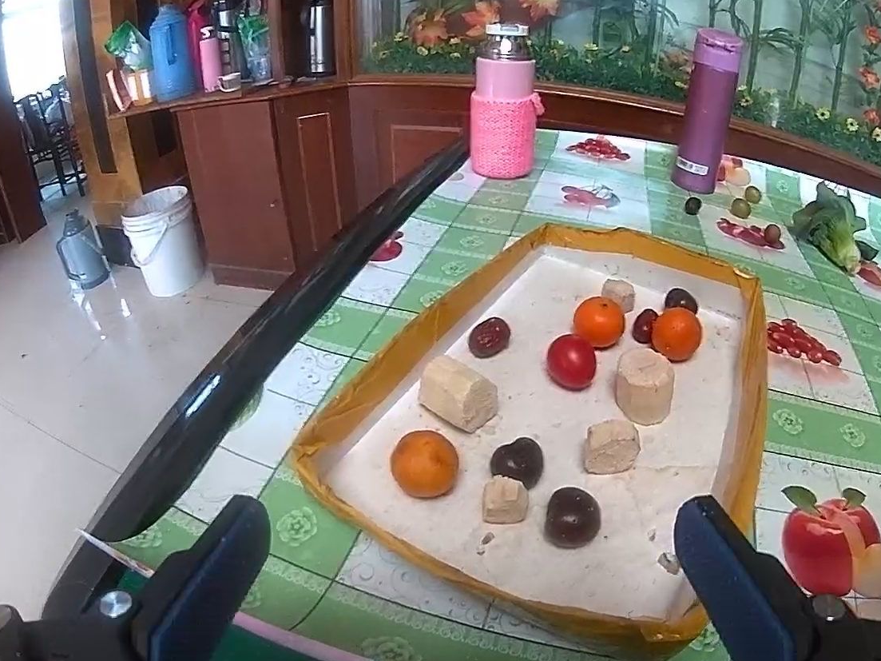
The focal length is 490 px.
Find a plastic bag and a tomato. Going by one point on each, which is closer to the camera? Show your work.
Plastic bag: at (125, 42), depth ≈ 115.2 cm
Tomato: at (573, 364), depth ≈ 27.9 cm
Comparison: 27.9 < 115.2
Closer: tomato
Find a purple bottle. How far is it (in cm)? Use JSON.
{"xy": [710, 93], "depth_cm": 48.9}
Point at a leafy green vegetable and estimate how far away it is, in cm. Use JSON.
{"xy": [830, 223], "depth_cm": 45.0}
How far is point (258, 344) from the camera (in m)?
0.305
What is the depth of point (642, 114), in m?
1.171
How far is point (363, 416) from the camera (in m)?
0.250
